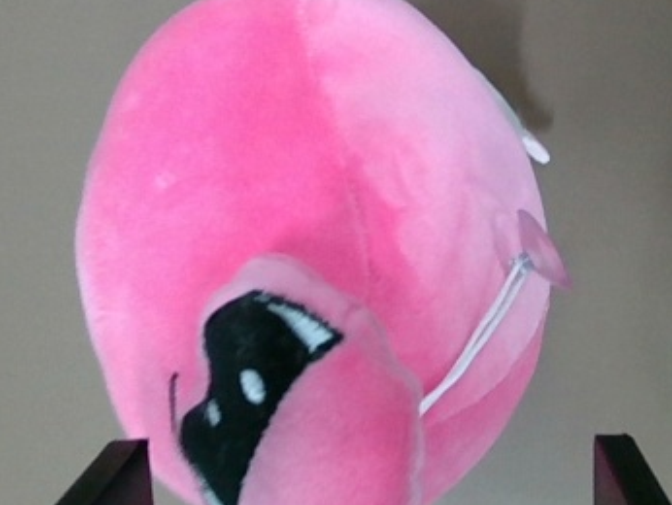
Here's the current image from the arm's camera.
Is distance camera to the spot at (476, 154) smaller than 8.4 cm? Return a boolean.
False
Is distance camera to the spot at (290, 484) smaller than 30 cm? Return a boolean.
True
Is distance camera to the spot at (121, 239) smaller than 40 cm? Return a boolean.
True
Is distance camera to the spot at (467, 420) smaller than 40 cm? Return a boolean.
True
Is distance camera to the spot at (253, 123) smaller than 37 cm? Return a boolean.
True
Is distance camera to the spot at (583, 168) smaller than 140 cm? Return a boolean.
True
